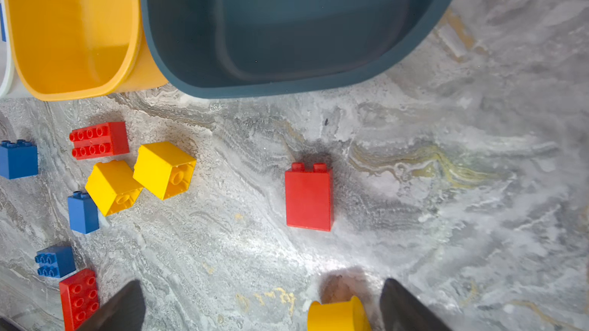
Prompt: If the red plastic brick at (309, 207) were nudged slightly to the left from the camera's view, would the red plastic brick at (309, 207) and the yellow brick at (112, 188) end up closer together or further apart?
Response: Closer together

Prompt: Camera's-eye view: which sideways move, left or right, would risk hitting the yellow lego at (165, 166)?
Response: Left

Prompt: Tap the yellow brick at (112, 188) on its left side, camera view. Does the yellow brick at (112, 188) end up farther or closer, relative to the red plastic brick at (309, 207)?
Response: Closer

